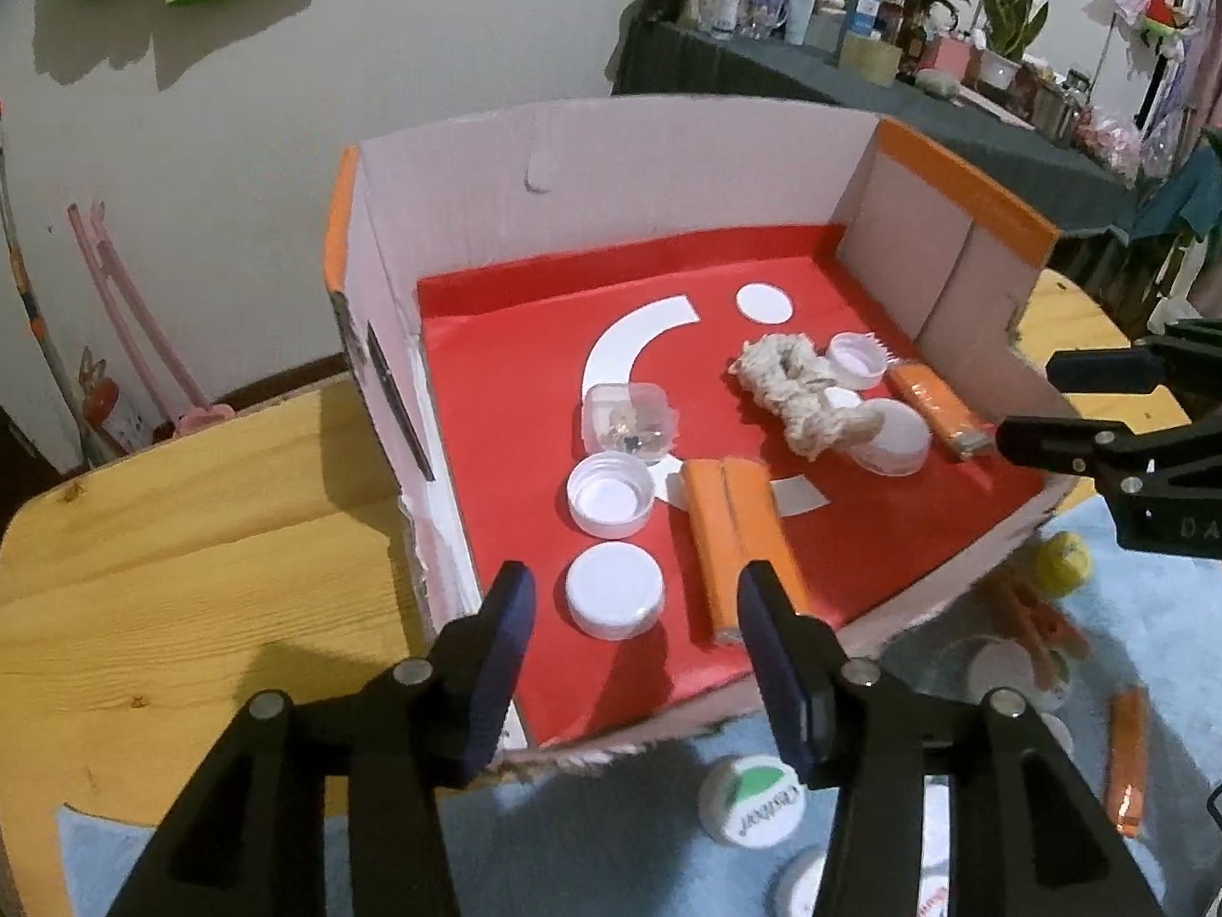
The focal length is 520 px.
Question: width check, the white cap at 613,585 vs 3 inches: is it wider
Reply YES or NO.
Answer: NO

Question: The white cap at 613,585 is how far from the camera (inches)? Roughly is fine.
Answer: approximately 6 inches

